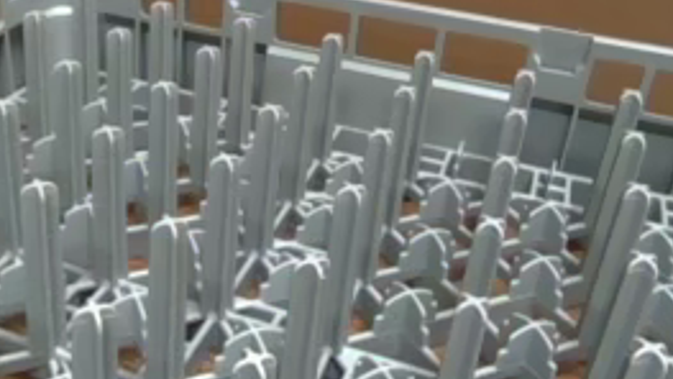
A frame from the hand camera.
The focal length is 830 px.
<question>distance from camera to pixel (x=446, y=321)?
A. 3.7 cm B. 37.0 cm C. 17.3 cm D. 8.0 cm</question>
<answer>B.</answer>
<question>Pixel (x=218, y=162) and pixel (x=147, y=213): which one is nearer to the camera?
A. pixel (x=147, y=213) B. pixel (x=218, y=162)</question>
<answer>B.</answer>
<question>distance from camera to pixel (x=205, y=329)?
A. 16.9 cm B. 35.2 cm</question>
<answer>B.</answer>
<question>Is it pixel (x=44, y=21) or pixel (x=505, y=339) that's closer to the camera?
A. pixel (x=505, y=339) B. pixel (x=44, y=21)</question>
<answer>A.</answer>
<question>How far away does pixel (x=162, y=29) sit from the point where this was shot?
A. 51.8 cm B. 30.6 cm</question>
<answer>A.</answer>
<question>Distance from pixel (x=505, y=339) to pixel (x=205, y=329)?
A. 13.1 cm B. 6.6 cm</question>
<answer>A.</answer>
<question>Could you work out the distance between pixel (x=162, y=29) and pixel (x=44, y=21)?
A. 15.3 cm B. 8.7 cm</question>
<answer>B.</answer>
